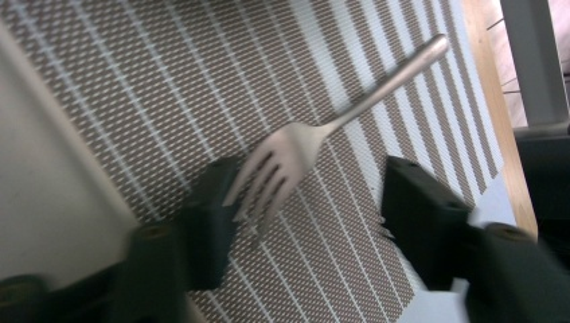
> Please report the distance between the lens and the metal fork at (x=289, y=155). In cm, please. No need to be exact. Use a full sentence.
The metal fork at (x=289, y=155) sits 12 centimetres from the camera.
> ok so the point at (x=374, y=62) and the point at (x=256, y=170), which one is further away from the camera in this shot
Use a full sentence.
From the camera's viewpoint, the farther of the point at (x=374, y=62) and the point at (x=256, y=170) is the point at (x=374, y=62).
> Checking: how far is the striped placemat at (x=168, y=86) from my camera right now? In cm, please. No need to be exact. Use a full sentence.
The striped placemat at (x=168, y=86) has a depth from the camera of 9 centimetres.
> Give the depth of the point at (x=436, y=104) relative to the camera. In cm, please. No need to be exact. Use a full sentence.
In this image, the depth of the point at (x=436, y=104) is roughly 18 centimetres.
> Which is farther from the spot the photo was taken from, the point at (x=70, y=170) or the point at (x=465, y=176)? Use a full sentence.
As for the point at (x=70, y=170) and the point at (x=465, y=176), the farther away is the point at (x=465, y=176).
> How far off is the point at (x=67, y=168) from whoever took this picture? In cm, please. No need to be exact. Use a full sentence.
The point at (x=67, y=168) lies at roughly 8 centimetres from the camera.
